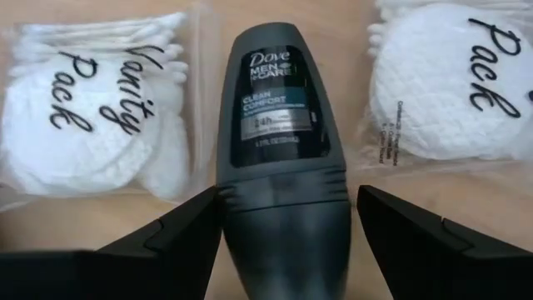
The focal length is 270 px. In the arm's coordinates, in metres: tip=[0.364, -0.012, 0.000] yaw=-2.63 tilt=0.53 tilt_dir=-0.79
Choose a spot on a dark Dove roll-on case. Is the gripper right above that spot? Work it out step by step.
Dark Dove roll-on case: pixel (283, 142)
Spot straight below the gripper: (293, 199)
Gap right in the image ≈ -0.001 m
Gap up in the image ≈ 0.018 m
Image right, in the arm's axes = (cos(yaw), sin(yaw)) = (cos(-2.63), sin(-2.63)) = (-0.872, -0.490)
Image up, in the arm's axes = (-sin(yaw), cos(yaw)) = (0.490, -0.872)
Move = gap right × image right + gap up × image up = -0.001 × (-0.872, -0.490) + 0.018 × (0.490, -0.872) = (0.010, -0.015) m
New position = tip + move = (0.364, -0.012) + (0.010, -0.015) = (0.374, -0.027) m
Distance to move = √(0.010² + (-0.015)²) = 0.018 m
Lined up (within 0.02 m)? 0.018 < 0.02, so yes
